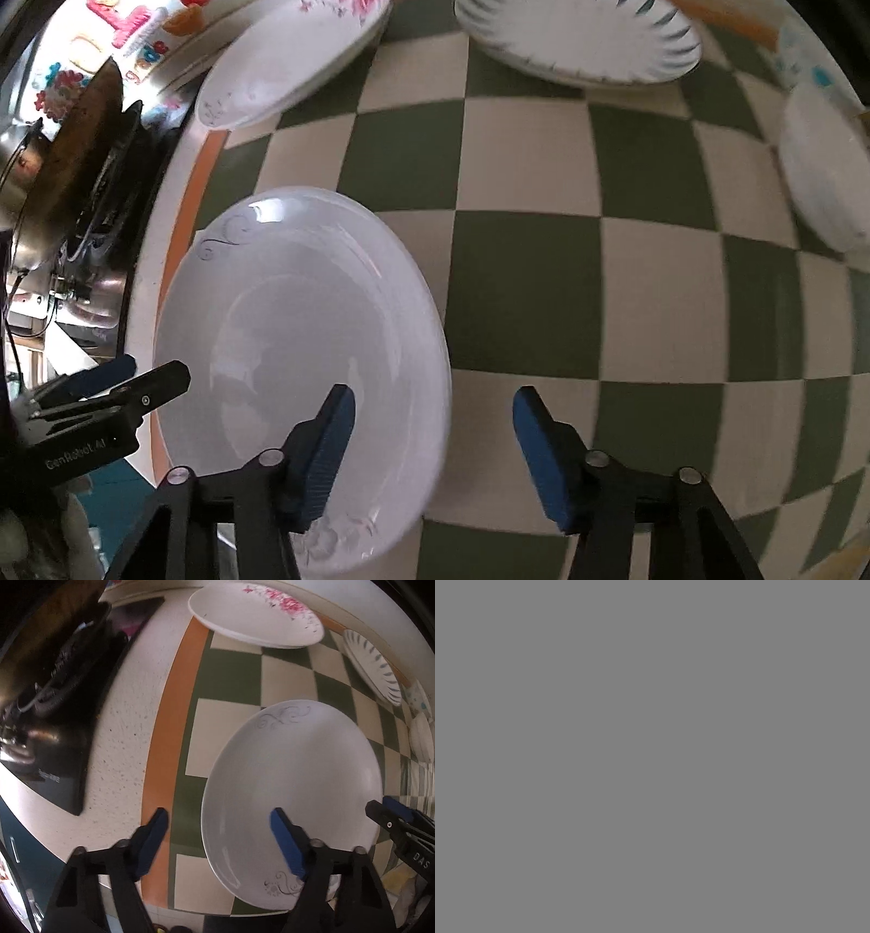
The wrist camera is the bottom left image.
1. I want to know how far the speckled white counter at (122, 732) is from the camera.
~0.162 metres
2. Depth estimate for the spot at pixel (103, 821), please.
~0.151 metres
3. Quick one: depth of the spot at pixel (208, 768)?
~0.161 metres
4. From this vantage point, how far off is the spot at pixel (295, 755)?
~0.160 metres
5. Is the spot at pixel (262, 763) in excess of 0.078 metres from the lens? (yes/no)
Yes
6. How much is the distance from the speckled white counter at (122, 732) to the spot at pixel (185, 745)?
~0.077 metres
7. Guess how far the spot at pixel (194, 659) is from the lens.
~0.173 metres
